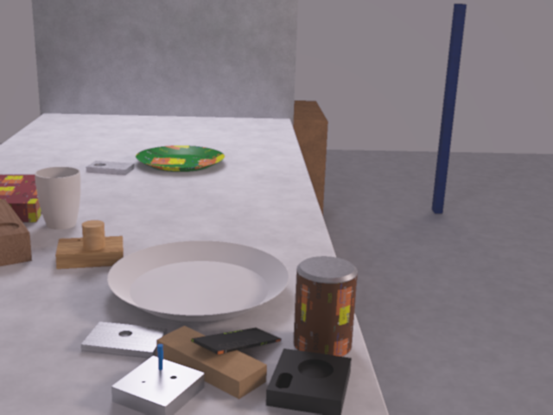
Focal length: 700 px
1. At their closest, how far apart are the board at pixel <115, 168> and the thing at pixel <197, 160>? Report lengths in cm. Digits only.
1
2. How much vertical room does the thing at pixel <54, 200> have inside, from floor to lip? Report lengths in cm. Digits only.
10
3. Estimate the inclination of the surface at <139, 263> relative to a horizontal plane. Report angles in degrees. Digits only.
39
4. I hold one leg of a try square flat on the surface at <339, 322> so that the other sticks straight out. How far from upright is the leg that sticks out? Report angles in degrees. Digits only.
90
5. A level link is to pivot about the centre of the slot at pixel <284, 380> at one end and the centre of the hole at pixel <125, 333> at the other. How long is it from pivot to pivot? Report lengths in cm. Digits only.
23
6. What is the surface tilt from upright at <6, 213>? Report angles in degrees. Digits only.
90
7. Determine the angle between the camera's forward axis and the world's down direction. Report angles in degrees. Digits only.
71
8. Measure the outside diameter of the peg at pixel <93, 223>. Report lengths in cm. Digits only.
3
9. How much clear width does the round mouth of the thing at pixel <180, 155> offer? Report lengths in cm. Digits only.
21
